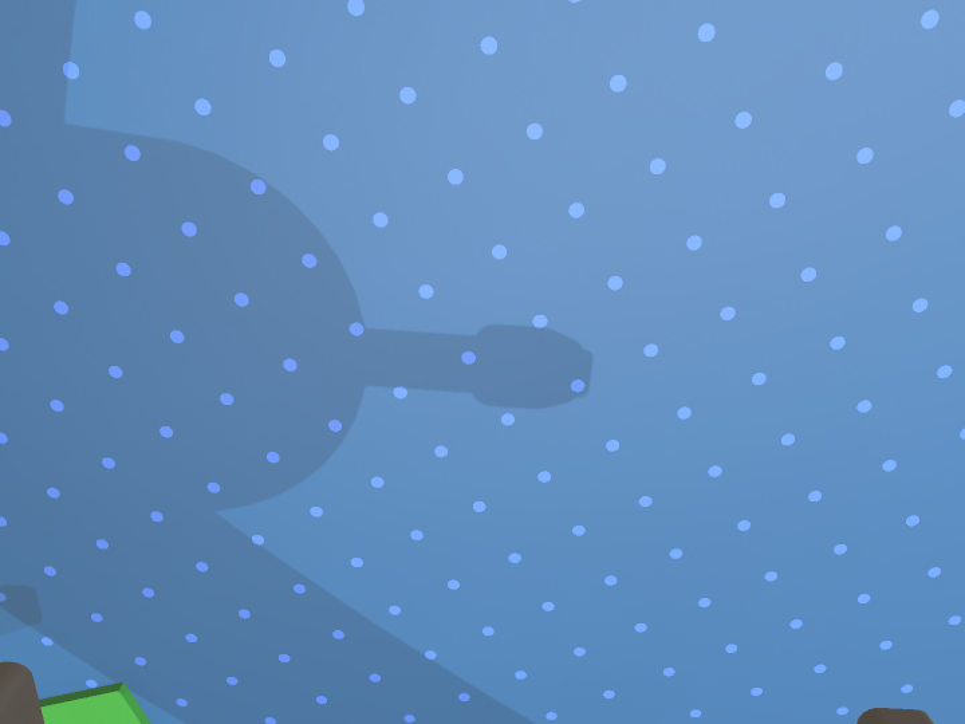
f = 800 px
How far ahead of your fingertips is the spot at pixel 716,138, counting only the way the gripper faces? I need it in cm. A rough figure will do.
8
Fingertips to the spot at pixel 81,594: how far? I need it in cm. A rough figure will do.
14
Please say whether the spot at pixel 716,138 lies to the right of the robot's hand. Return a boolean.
true
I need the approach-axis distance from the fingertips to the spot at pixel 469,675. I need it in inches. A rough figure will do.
3
